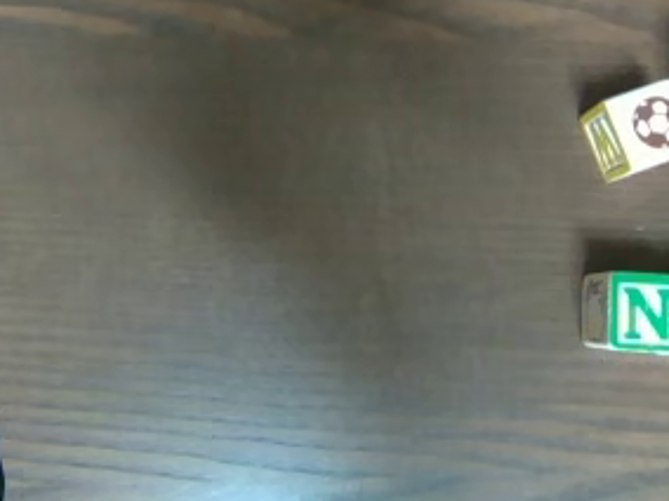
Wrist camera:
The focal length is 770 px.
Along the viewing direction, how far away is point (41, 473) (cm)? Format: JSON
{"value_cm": 30}
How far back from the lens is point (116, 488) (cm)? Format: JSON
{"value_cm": 30}
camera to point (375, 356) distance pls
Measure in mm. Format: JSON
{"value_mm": 311}
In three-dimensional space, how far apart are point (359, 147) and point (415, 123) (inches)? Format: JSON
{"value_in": 1}
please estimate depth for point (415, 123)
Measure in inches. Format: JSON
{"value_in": 13}
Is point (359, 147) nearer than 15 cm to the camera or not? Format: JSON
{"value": false}
